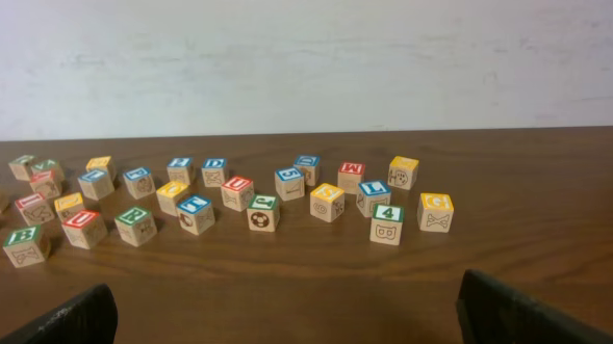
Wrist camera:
**Along the line the hand is pointing, how far ahead of the fingertips does the yellow-faced cube at <433, 214> lie, in cm?**
23.9 cm

**The yellow-faced cube at <433, 214> sideways from the fingers: how far, in cm?**
Right: 16.2 cm

